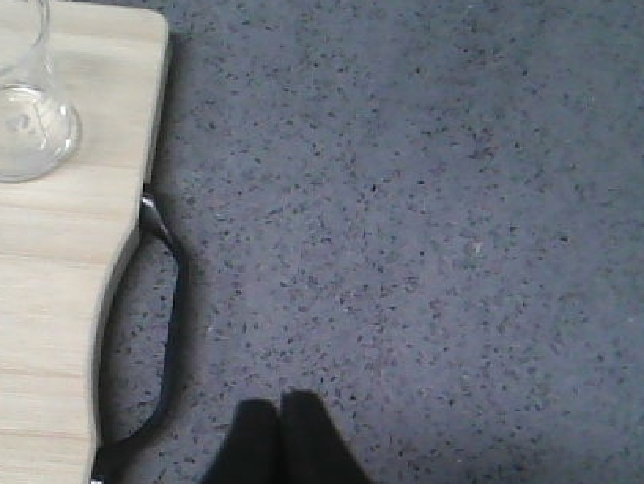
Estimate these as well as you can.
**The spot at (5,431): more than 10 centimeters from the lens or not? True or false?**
True.

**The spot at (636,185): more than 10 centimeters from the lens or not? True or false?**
True.

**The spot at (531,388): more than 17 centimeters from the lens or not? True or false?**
True.

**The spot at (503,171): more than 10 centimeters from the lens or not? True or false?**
True.

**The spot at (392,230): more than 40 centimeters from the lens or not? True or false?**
False.

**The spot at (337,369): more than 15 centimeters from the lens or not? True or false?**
True.

